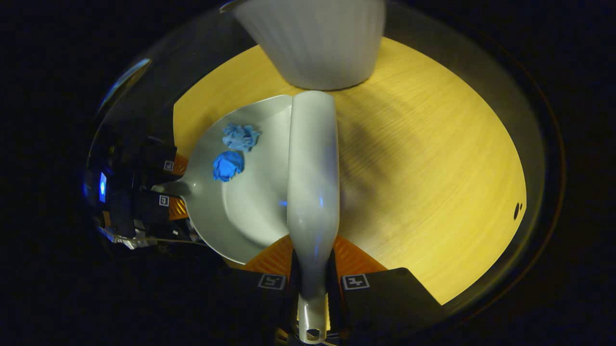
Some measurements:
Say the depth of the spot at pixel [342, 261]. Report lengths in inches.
3.6 inches.

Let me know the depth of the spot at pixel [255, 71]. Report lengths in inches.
10.0 inches.

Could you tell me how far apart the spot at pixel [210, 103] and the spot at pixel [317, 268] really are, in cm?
41.8 centimetres.

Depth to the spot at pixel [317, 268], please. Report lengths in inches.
3.6 inches.

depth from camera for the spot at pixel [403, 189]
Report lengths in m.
0.197 metres.

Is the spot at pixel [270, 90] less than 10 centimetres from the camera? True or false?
False.

